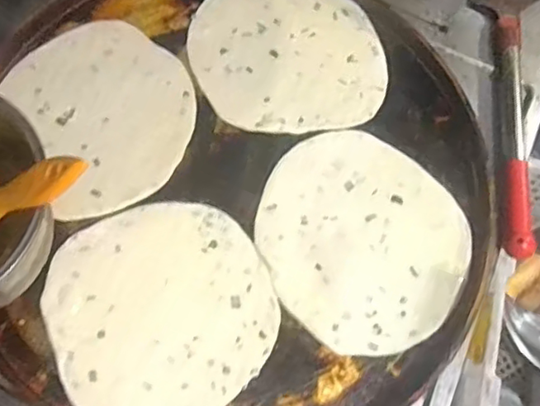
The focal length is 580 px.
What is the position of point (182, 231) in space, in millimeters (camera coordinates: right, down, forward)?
(-92, 30, 610)

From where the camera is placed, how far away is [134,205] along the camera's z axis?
0.612 m

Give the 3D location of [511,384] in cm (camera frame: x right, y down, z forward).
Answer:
(33.5, 25.2, 85.1)

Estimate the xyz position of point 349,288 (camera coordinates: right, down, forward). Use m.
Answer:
(0.080, 0.086, 0.610)

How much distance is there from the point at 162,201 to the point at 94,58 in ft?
0.610

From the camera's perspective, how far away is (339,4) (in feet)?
2.294

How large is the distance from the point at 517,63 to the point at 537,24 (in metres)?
0.076

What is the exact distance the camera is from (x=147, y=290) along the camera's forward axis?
588 millimetres

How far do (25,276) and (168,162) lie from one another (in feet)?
0.802

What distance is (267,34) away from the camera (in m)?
0.684

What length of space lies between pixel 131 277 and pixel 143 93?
0.207 metres

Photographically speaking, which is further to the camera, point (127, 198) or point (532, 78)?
point (532, 78)

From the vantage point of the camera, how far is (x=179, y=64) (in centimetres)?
65.9

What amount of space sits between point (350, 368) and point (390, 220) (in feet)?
0.521

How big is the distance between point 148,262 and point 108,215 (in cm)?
6.5

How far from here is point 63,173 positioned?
13.32 inches

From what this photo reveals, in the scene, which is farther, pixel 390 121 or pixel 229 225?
pixel 390 121

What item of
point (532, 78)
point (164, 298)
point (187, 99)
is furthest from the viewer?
point (532, 78)

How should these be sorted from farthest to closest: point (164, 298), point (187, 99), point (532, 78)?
point (532, 78), point (187, 99), point (164, 298)

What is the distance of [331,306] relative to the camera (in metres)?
0.602

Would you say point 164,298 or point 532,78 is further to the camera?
point 532,78

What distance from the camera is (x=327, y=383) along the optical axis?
0.581 meters

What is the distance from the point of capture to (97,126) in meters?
0.629
